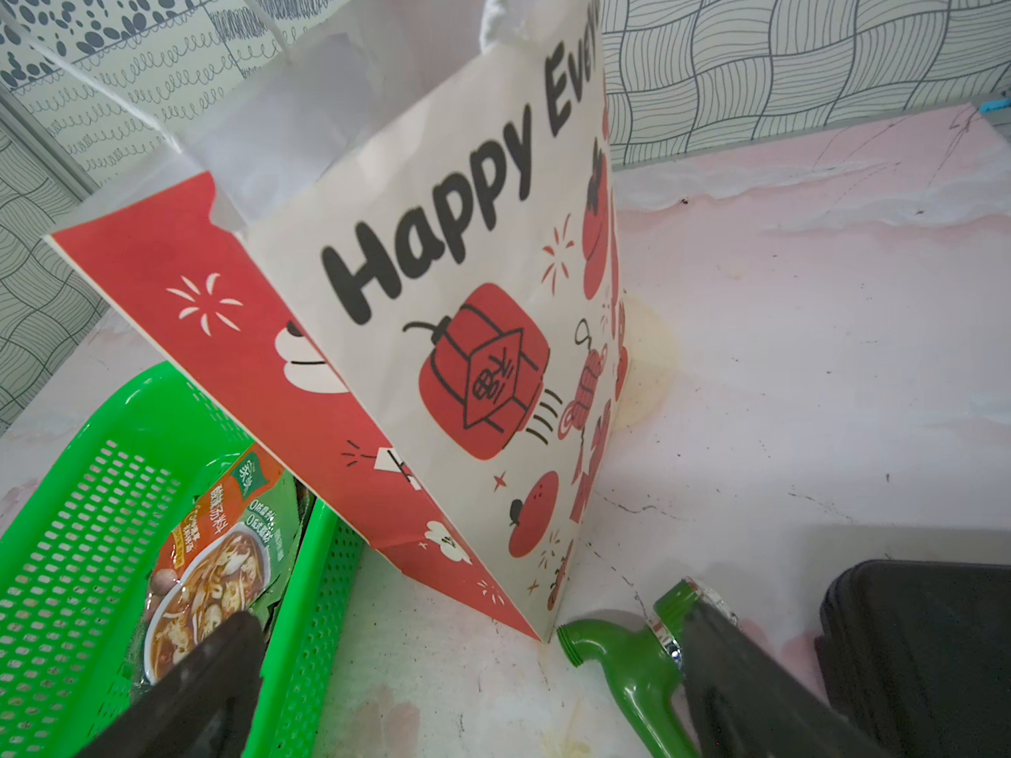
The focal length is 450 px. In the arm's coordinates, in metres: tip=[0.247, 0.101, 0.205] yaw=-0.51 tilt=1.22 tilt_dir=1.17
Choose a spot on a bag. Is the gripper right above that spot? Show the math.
Bag: pixel (455, 262)
Spot straight below the gripper: (574, 735)
Offset right in the picture ≈ 0.007 m, after correcting for the viewing angle (in raw pixels, the point is left of the landing spot)
Offset up in the picture ≈ 0.071 m
Picture right, in the arm's axes = (cos(yaw), sin(yaw)) = (cos(-0.51), sin(-0.51)) = (0.873, -0.488)
Picture up, in the arm's axes = (-sin(yaw), cos(yaw)) = (0.488, 0.873)
Move = offset right × picture right + offset up × picture up = 0.007 × (0.873, -0.488) + 0.071 × (0.488, 0.873) = (0.041, 0.059) m
New position = tip + move = (0.247, 0.101) + (0.041, 0.059) = (0.288, 0.160) m
Length of the move = √(0.041² + 0.059²) = 0.072 m
Lined up (within 0.02 m)? 0.072 ≥ 0.02, so no
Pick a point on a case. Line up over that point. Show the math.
Case: pixel (971, 640)
Spot straight below the gripper: (574, 735)
Offset right in the picture ≈ 0.155 m
Offset up in the picture ≈ 0.017 m
Picture right, in the arm's axes = (cos(yaw), sin(yaw)) = (cos(-0.51), sin(-0.51)) = (0.873, -0.488)
Picture up, in the arm's axes = (-sin(yaw), cos(yaw)) = (0.488, 0.873)
Move = offset right × picture right + offset up × picture up = 0.155 × (0.873, -0.488) + 0.017 × (0.488, 0.873) = (0.144, -0.061) m
New position = tip + move = (0.247, 0.101) + (0.144, -0.061) = (0.391, 0.040) m
Length of the move = √(0.144² + (-0.061)²) = 0.156 m
Already lined up (within 0.02 m)? 0.156 ≥ 0.02, so no
